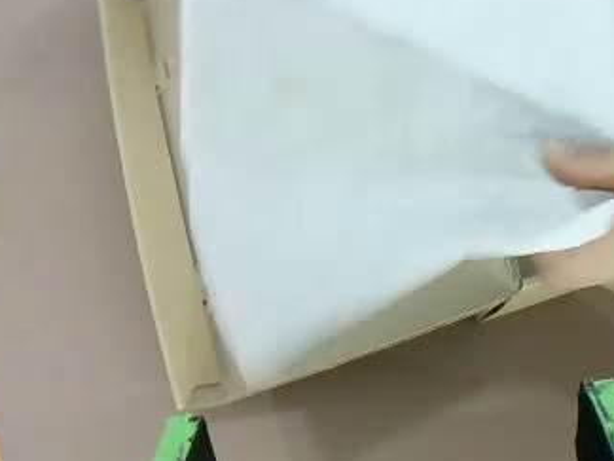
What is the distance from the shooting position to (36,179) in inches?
19.72

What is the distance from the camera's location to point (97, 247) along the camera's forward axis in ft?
1.586

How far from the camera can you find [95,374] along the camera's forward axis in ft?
1.496

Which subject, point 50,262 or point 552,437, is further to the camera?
point 50,262

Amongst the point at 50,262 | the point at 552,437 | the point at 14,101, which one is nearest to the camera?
the point at 552,437

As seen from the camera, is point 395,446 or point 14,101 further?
point 14,101

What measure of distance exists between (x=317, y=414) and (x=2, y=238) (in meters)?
0.266

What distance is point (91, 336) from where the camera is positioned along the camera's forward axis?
464 millimetres

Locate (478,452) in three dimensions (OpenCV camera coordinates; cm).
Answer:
(11.0, 14.9, 42.9)

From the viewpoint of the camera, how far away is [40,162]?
1.656ft

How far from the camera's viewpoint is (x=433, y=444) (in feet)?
1.419

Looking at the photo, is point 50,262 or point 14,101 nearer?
point 50,262

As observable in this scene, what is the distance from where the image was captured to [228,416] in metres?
0.445

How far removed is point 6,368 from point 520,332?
364 millimetres

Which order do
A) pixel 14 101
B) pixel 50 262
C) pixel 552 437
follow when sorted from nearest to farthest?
pixel 552 437 < pixel 50 262 < pixel 14 101

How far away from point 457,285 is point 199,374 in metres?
0.181

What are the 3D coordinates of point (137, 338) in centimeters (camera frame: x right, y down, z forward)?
(-11.8, 7.5, 46.2)

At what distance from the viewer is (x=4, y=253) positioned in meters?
0.484

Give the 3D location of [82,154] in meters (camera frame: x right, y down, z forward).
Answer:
(-0.173, -0.055, 0.505)

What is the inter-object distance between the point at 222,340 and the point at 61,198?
0.543 feet

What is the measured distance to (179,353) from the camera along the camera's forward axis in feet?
1.384

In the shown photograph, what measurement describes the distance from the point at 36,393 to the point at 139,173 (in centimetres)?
17.2

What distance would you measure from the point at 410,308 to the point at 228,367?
14.9 centimetres
